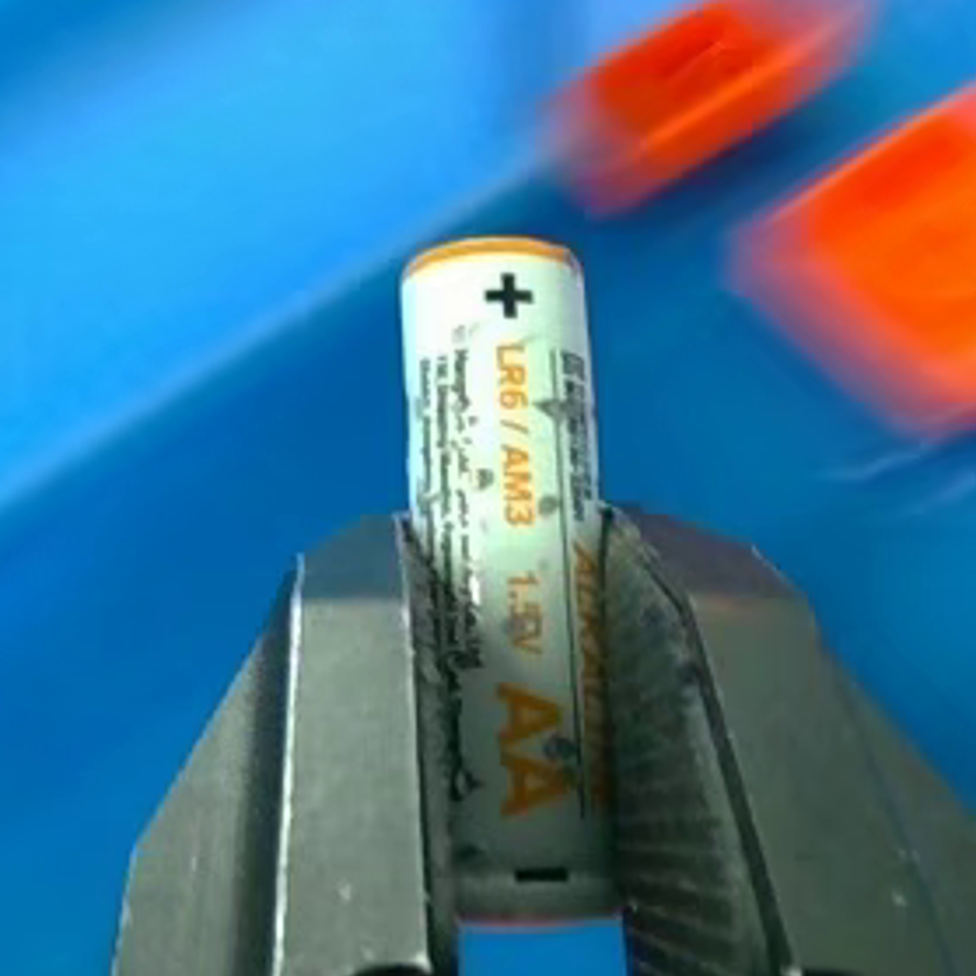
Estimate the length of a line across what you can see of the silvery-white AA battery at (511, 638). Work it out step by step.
Real size ≈ 4.9 cm
Edge pixels: (496, 238), (523, 916)
Size in pixels = √((523 − 496)² + (916 − 238)²) = 679 px
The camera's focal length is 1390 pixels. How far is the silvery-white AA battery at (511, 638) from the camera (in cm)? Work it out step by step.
Distance from the camera = focal length × real size ÷ size in pixels = 1390 × 4.9 ÷ 679 = 10.0 cm
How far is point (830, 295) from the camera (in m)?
0.16
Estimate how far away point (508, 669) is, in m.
0.09
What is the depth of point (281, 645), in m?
0.08
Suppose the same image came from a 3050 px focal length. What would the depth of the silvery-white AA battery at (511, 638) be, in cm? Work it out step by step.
Distance from the camera = focal length × real size ÷ size in pixels = 3050 × 4.9 ÷ 679 = 22.0 cm
